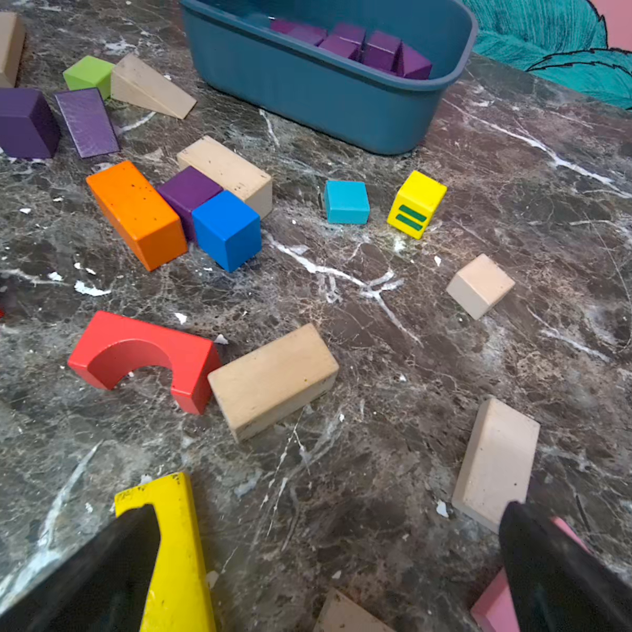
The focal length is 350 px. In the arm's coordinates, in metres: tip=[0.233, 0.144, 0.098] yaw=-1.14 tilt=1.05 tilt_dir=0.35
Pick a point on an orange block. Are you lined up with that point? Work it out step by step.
Orange block: at (140, 214)
Where the gripper would land if lowered vertically: (299, 546)
Gap right in the image ≈ -0.106 m
Gap up in the image ≈ 0.158 m
Image right, in the arm's axes = (cos(yaw), sin(yaw)) = (cos(-1.14), sin(-1.14)) = (0.418, -0.909)
Image up, in the arm's axes = (-sin(yaw), cos(yaw)) = (0.909, 0.418)
Move = gap right · image right + gap up · image up = -0.106 · (0.418, -0.909) + 0.158 · (0.909, 0.418) = (0.099, 0.162) m
New position = tip + move = (0.233, 0.144) + (0.099, 0.162) = (0.332, 0.306) m
Distance to move = √(0.099² + 0.162²) = 0.190 m
Lined up (within 0.02 m)? 0.190 ≥ 0.02, so no
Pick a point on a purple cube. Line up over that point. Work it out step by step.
Purple cube: at (17, 115)
Where the gripper would land if lowered vertically: (299, 546)
Gap right in the image ≈ -0.203 m
Gap up in the image ≈ 0.228 m
Image right, in the arm's axes = (cos(yaw), sin(yaw)) = (cos(-1.14), sin(-1.14)) = (0.418, -0.909)
Image up, in the arm's axes = (-sin(yaw), cos(yaw)) = (0.909, 0.418)
Move = gap right · image right + gap up · image up = -0.203 · (0.418, -0.909) + 0.228 · (0.909, 0.418) = (0.122, 0.280) m
New position = tip + move = (0.233, 0.144) + (0.122, 0.280) = (0.355, 0.424) m
Distance to move = √(0.122² + 0.280²) = 0.305 m
Lined up already (within 0.02 m)? 0.305 ≥ 0.02, so no
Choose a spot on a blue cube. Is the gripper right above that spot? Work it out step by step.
Blue cube: at (228, 225)
Where the gripper would land if lowered vertically: (299, 546)
Gap right in the image ≈ -0.054 m
Gap up in the image ≈ 0.156 m
Image right, in the arm's axes = (cos(yaw), sin(yaw)) = (cos(-1.14), sin(-1.14)) = (0.418, -0.909)
Image up, in the arm's axes = (-sin(yaw), cos(yaw)) = (0.909, 0.418)
Move = gap right · image right + gap up · image up = -0.054 · (0.418, -0.909) + 0.156 · (0.909, 0.418) = (0.119, 0.114) m
New position = tip + move = (0.233, 0.144) + (0.119, 0.114) = (0.352, 0.258) m
Distance to move = √(0.119² + 0.114²) = 0.165 m
Lined up (within 0.02 m)? 0.165 ≥ 0.02, so no
